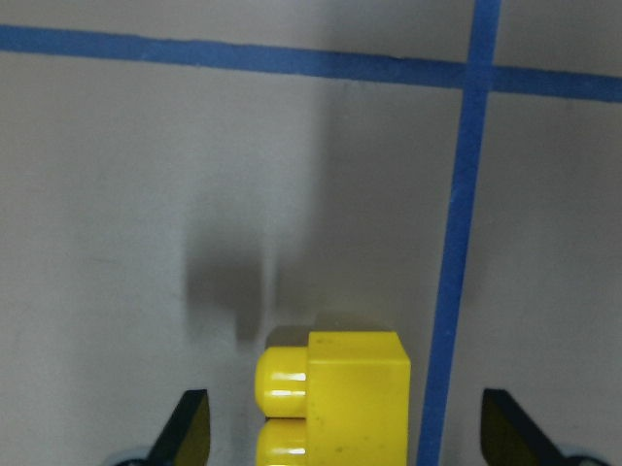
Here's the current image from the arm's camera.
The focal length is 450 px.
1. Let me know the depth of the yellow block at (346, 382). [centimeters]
16.5 centimetres
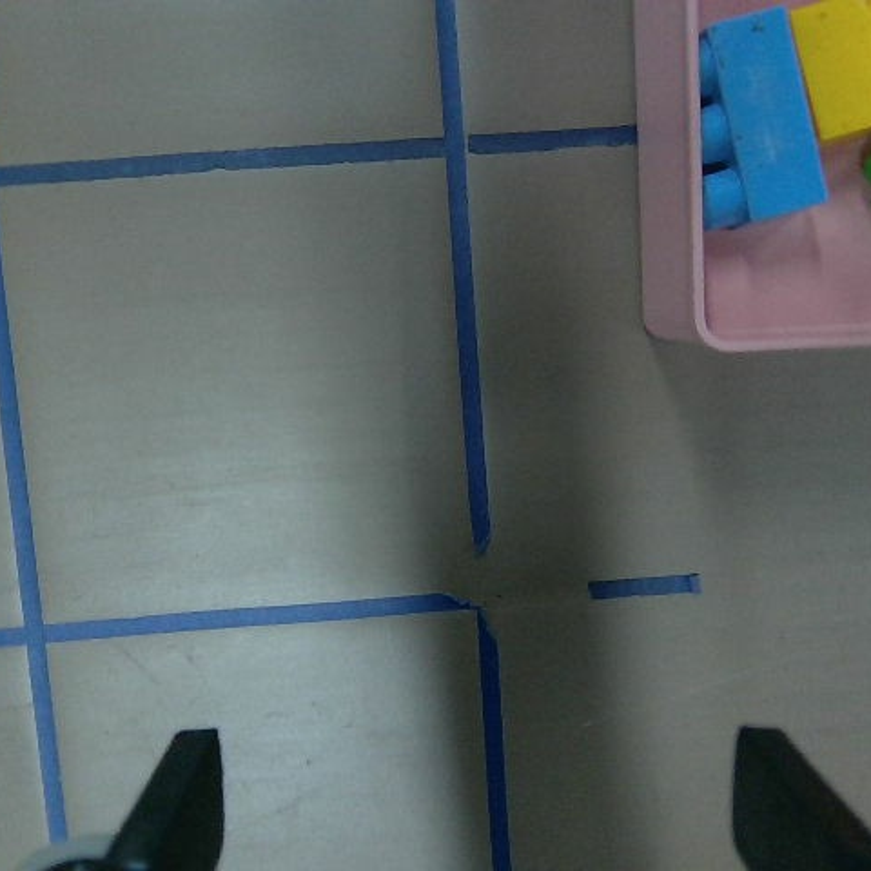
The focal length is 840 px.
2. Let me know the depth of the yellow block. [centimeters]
40.2 centimetres
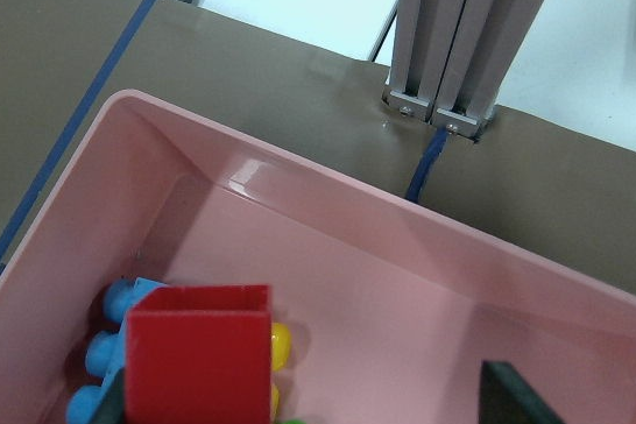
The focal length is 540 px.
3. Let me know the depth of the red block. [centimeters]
12.1 centimetres
